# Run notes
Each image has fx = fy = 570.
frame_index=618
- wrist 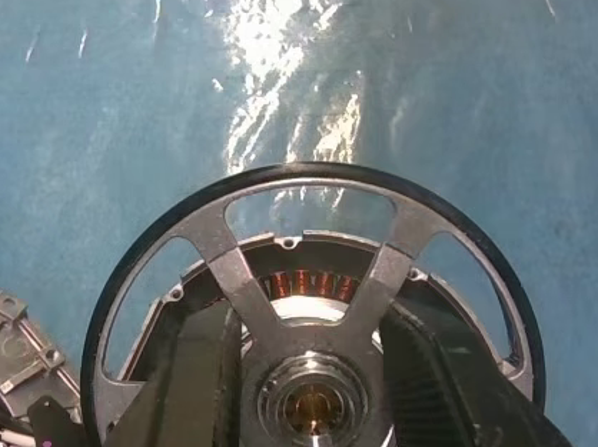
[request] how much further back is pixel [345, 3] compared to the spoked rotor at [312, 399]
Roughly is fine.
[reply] roughly 17 cm
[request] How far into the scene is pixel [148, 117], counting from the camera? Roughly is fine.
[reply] roughly 23 cm
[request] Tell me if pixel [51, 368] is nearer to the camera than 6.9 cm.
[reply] no
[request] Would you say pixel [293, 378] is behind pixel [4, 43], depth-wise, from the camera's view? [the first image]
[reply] no
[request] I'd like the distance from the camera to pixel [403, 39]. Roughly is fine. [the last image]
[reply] roughly 25 cm
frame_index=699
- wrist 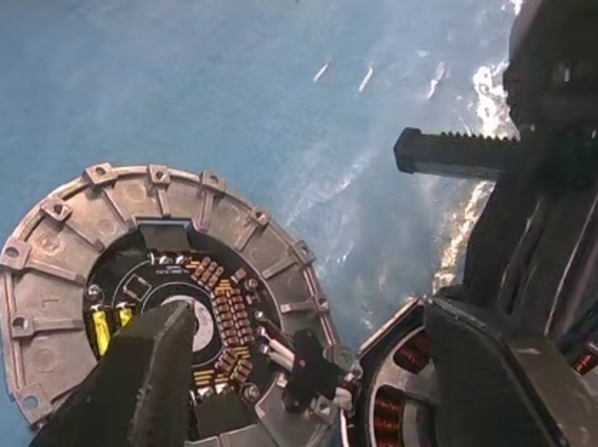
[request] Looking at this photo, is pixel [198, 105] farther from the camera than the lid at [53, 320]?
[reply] yes
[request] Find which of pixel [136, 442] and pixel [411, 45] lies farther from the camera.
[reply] pixel [411, 45]
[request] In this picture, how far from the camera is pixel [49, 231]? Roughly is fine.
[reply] roughly 13 cm
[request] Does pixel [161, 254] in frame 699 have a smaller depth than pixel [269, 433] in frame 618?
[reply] no
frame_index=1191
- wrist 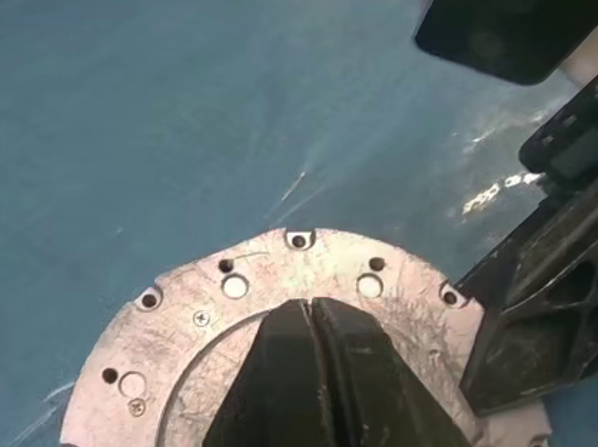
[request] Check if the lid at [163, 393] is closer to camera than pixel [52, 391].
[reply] yes
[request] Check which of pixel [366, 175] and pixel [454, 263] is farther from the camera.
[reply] pixel [366, 175]
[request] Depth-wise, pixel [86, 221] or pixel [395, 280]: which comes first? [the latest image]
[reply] pixel [395, 280]
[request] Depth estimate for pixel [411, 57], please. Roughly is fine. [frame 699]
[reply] roughly 32 cm
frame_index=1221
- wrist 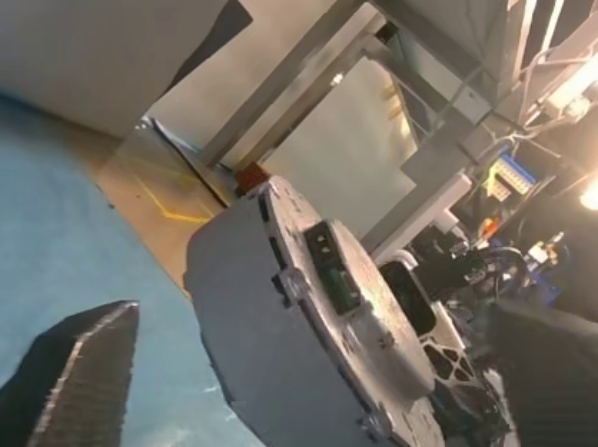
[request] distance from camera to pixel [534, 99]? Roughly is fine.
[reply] roughly 96 cm
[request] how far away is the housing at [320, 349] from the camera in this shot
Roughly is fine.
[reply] roughly 11 cm
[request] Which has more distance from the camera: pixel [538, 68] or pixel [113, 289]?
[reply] pixel [538, 68]
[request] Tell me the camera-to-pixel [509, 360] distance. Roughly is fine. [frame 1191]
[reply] roughly 11 cm
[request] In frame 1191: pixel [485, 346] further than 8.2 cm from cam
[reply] yes
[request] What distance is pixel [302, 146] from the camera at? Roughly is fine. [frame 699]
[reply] roughly 27 cm
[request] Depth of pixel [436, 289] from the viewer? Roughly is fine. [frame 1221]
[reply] roughly 26 cm
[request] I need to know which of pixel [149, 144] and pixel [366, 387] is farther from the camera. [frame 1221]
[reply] pixel [149, 144]
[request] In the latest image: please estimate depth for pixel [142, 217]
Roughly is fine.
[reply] roughly 56 cm
